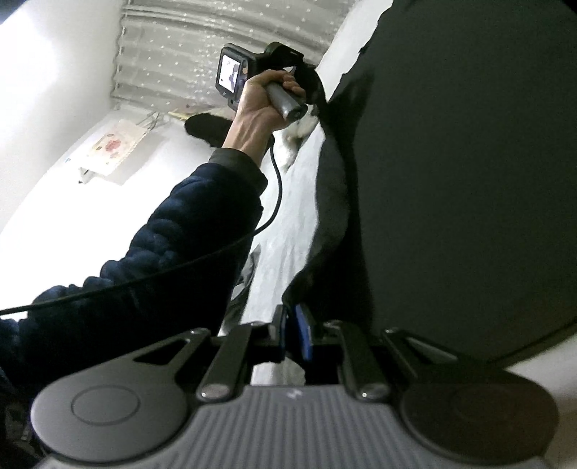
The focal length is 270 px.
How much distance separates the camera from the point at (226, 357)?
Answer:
72 millimeters.
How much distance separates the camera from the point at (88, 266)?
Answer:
1713 millimeters.
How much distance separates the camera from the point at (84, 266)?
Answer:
1694 millimeters.
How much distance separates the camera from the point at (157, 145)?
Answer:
2564 millimeters.
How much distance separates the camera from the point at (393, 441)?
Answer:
38 millimeters.
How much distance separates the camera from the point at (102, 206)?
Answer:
1997 millimeters.
